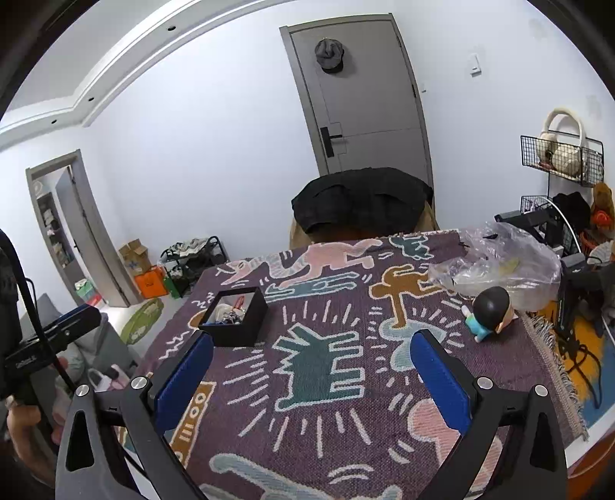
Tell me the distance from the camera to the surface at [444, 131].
About 115.9 centimetres

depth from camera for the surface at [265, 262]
About 69.0 centimetres

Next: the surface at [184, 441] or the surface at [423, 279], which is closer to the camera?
The surface at [184, 441]

